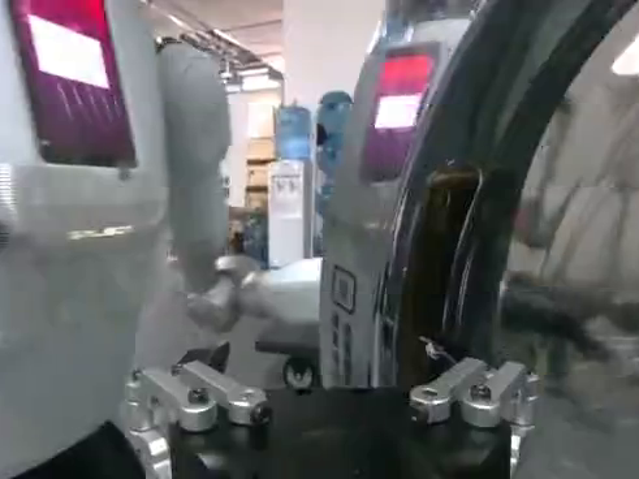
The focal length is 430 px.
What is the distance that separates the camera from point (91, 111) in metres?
0.30

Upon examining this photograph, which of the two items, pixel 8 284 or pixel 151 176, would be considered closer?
pixel 8 284

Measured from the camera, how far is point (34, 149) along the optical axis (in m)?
0.26

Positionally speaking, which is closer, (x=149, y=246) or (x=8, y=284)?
(x=8, y=284)

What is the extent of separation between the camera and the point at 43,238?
0.26m

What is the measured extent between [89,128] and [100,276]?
108mm

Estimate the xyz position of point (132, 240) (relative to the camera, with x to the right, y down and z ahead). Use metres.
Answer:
(-0.147, 0.001, 0.333)

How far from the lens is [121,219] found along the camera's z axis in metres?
0.32

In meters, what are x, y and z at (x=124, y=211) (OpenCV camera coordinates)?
(-0.148, -0.021, 0.322)

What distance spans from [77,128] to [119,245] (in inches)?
3.45

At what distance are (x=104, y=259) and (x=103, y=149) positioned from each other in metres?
0.08

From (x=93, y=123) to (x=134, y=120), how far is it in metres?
0.04

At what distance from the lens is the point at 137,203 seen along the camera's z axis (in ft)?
1.09

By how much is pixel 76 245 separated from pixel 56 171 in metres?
0.05

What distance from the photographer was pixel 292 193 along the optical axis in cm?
361.7

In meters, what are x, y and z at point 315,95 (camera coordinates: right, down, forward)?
(-0.038, -1.257, 3.799)

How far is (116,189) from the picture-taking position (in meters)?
0.32

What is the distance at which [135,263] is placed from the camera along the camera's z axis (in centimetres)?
34.5

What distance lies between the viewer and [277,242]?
371.7 cm

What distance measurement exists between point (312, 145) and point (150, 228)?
327.3cm
